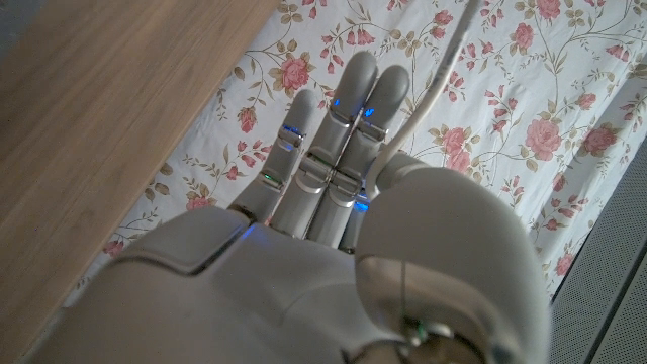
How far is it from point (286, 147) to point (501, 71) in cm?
58.7

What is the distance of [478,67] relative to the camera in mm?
485

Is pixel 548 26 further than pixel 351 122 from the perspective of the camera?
Yes

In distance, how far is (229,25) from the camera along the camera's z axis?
338 millimetres

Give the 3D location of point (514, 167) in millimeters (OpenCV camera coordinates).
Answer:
(412, -46, 496)

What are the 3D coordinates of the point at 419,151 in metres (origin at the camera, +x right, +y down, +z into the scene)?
(0.194, -0.076, 0.477)

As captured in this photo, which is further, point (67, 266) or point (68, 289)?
point (68, 289)

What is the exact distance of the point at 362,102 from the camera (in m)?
0.11

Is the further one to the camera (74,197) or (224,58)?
(224,58)

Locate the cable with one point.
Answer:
[426,108]

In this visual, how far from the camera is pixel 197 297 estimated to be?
5.1 centimetres

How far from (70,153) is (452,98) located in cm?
60.8

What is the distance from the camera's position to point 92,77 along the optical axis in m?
0.21

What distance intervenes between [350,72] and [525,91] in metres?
0.59

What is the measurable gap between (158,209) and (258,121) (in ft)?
0.79

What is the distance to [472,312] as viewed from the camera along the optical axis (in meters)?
0.05

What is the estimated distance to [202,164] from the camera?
1.398ft

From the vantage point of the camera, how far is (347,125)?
11.2 centimetres
